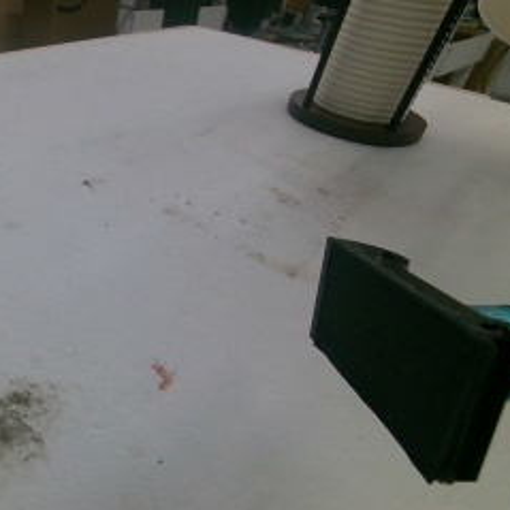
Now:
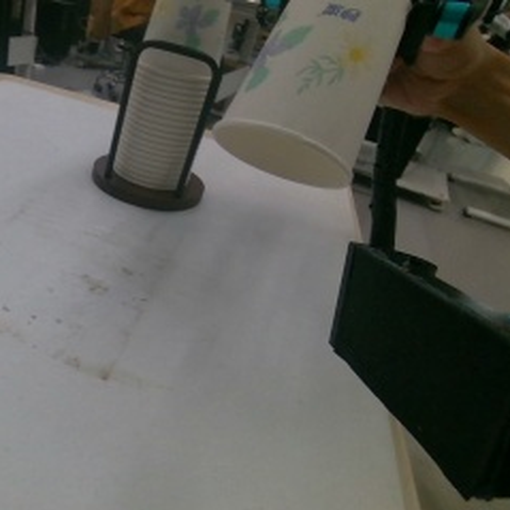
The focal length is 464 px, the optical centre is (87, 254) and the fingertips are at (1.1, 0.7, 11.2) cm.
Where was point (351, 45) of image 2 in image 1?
out of view
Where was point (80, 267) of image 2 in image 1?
[269, 181]
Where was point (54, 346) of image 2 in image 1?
[237, 240]
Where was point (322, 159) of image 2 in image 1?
out of view
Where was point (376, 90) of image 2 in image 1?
out of view
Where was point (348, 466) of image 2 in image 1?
out of view
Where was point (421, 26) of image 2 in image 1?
out of view
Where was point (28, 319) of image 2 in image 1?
[212, 215]
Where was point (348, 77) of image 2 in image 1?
out of view
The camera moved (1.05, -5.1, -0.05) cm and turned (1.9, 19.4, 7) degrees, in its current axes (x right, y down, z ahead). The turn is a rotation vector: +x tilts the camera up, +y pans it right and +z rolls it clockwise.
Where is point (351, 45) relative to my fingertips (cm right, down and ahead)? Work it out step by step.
Same point in image 1: out of view, so can't triangulate
Depth by eye ≈ 19.5 cm
Right of the camera ≈ 11.2 cm
Down from the camera ≈ -8.9 cm
From the fingertips = (right, down, depth) - fingertips = (11.2, -8.9, 19.5) - (1.1, 0.7, 11.2) = (10.1, -9.6, 8.3) cm
Would closing now pinch that exact spot? no
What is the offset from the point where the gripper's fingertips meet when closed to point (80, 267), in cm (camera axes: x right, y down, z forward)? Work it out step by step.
Same point in image 1: (269, 181)
Lens distortion: small
With the camera's turn undone = (269, 181) rotated by (-1.9, -19.4, -7) degrees = (95, 190)
Parallax in y = 190 - 267 = -77 px
Pixels from centre = 190 - 254 = -64 px
Depth = (focal length * move down - pixels from centre * move ahead) / parallax = (464 * (-5.1) - (-64) * (-0.05)) / (-77) = (-2366.4 - 3.2) / (-77) = -2369.6 / (-77) = 30.8 cm
Right of the camera = (x - centre x) * depth / focal length = (80 - 87) * 30.8 / 464 = -0.5 cm
Down from the camera = (y - centre y) * depth / focal length = (267 - 254) * 30.8 / 464 = 0.9 cm
From the fingertips = (right, down, depth) - fingertips = (-0.5, 0.9, 30.8) - (1.1, 0.7, 11.2) = (-1.6, 0.2, 19.6) cm
Would closing now pinch that exact spot? no
